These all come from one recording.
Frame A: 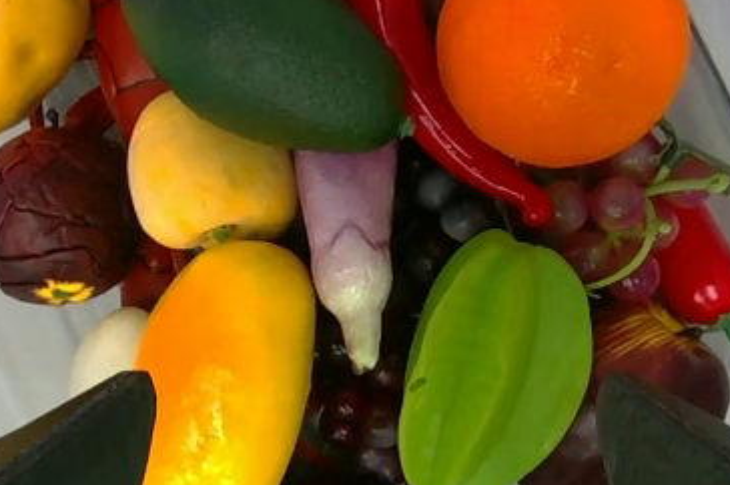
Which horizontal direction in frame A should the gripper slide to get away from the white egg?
right
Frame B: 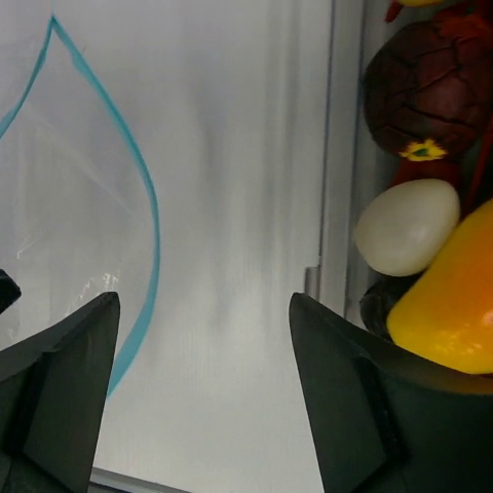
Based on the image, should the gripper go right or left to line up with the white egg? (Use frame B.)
right
